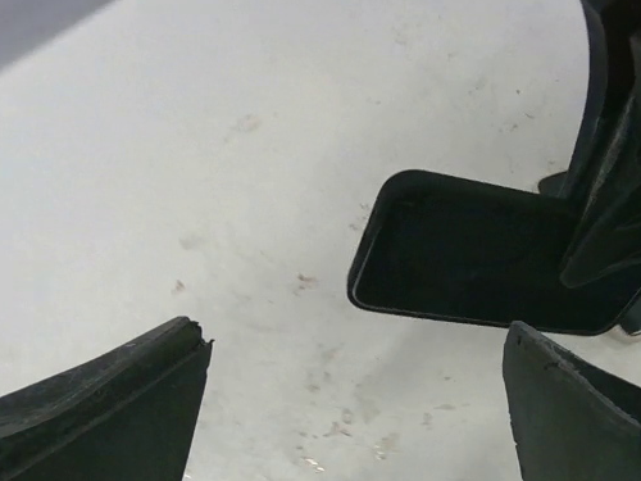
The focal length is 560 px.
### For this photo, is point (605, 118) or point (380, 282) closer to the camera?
Point (605, 118)

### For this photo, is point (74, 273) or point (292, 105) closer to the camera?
Point (74, 273)

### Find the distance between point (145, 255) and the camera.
About 444 mm

